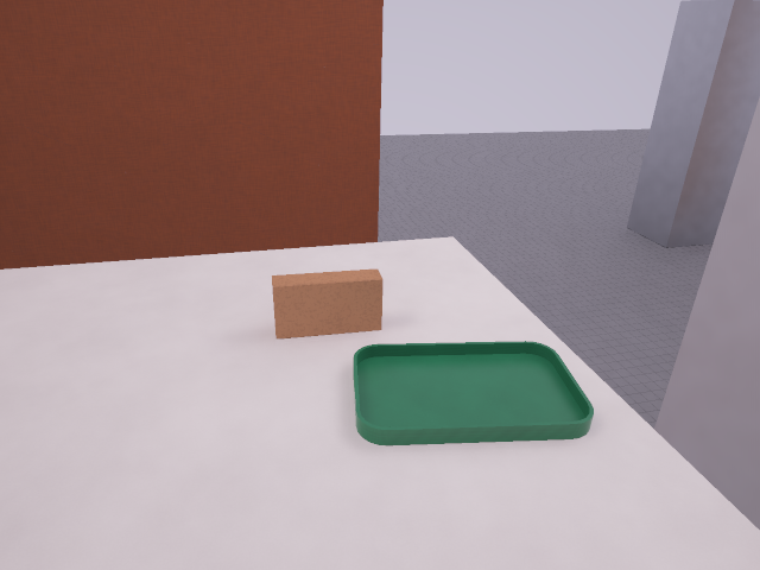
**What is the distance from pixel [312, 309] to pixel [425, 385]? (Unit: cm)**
Approximately 9.5 cm

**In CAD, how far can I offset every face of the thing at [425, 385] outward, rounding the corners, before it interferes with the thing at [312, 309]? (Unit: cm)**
Approximately 3.3 cm

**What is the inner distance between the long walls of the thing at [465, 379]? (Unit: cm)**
Approximately 7.7 cm

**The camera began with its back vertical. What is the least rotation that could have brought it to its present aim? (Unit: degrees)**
Approximately 26°

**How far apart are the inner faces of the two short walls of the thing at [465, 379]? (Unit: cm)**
Approximately 12.6 cm

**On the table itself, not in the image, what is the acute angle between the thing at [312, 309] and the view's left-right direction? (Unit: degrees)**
Approximately 12°

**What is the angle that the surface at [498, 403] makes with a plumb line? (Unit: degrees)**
Approximately 90°

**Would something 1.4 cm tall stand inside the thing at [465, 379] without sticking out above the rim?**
No

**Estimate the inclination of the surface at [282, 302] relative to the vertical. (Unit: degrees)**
Approximately 0°

